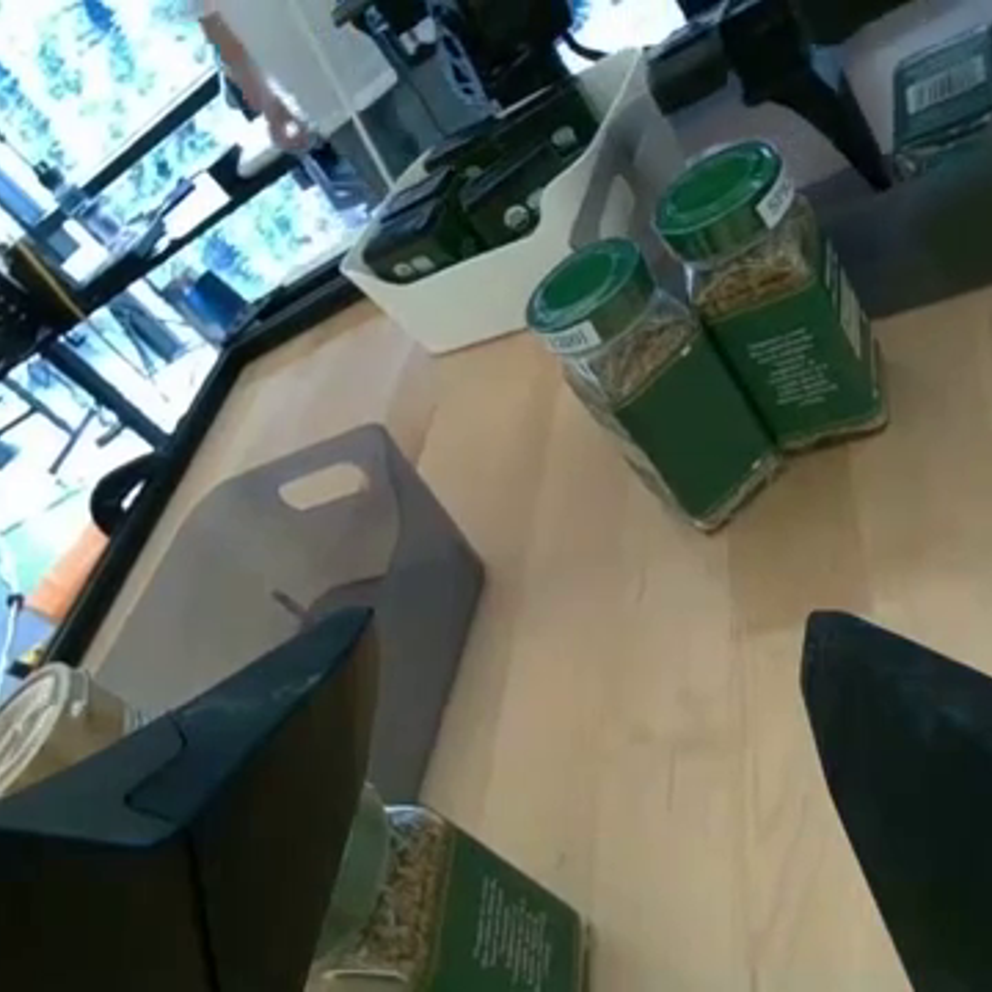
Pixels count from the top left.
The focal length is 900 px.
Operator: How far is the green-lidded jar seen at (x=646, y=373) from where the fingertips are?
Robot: approximately 20.1 cm
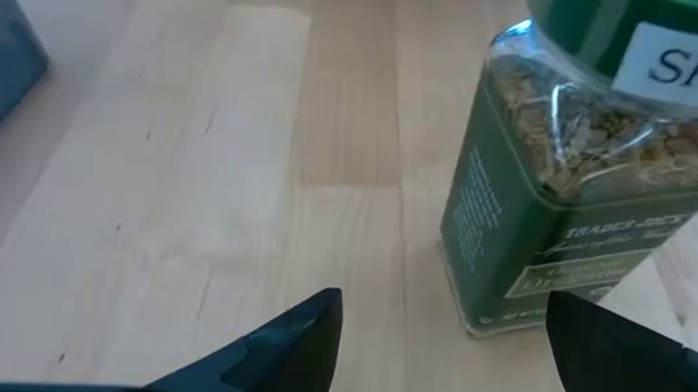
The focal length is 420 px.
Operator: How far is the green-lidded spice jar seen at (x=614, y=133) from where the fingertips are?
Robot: approximately 6.0 cm
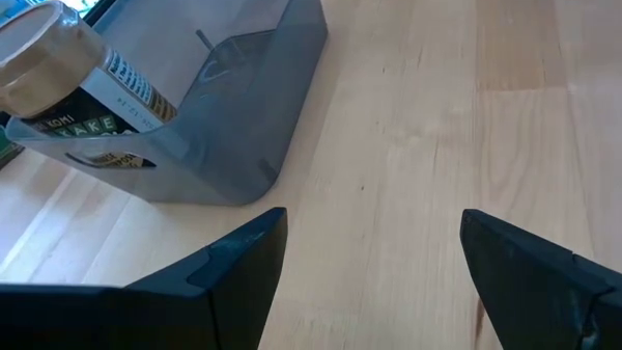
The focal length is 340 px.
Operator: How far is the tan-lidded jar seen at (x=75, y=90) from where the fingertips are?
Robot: approximately 15.5 cm
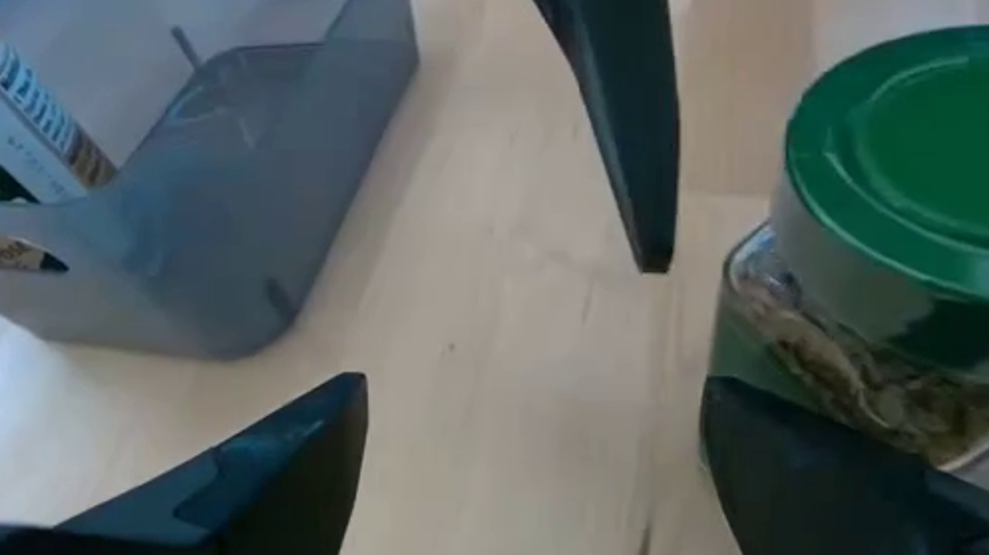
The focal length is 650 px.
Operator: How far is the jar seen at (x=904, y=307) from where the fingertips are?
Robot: approximately 5.7 cm
